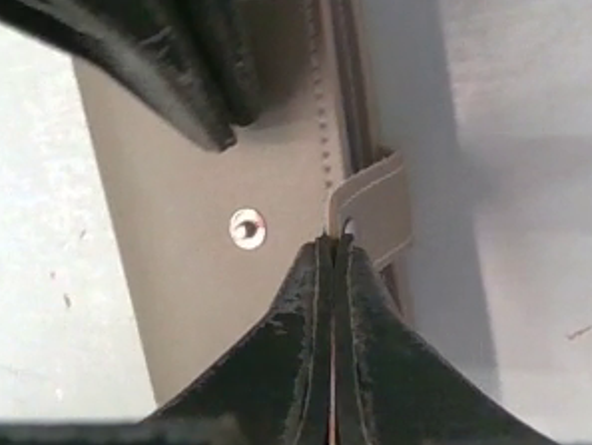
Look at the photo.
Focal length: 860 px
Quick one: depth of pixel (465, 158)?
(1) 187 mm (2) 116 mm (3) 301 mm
1

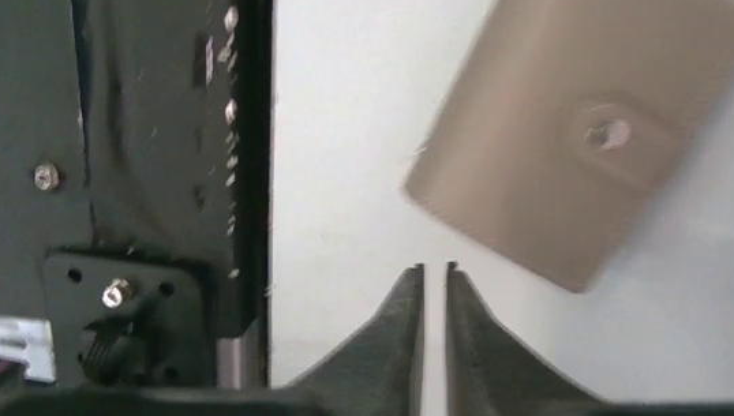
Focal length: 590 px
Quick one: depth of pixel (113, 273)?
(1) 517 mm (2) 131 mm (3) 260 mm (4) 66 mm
3

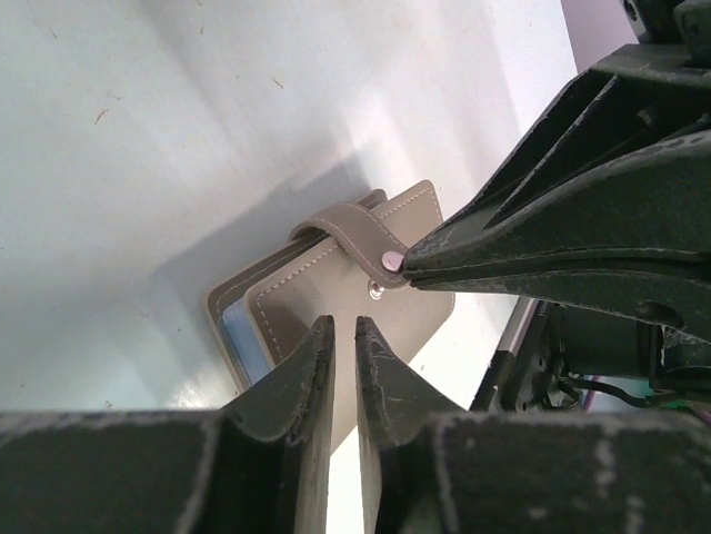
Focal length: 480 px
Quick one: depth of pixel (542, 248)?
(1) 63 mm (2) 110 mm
2

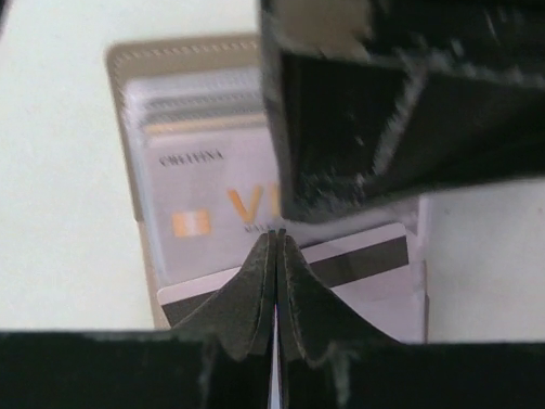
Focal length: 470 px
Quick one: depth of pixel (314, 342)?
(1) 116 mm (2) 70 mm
2

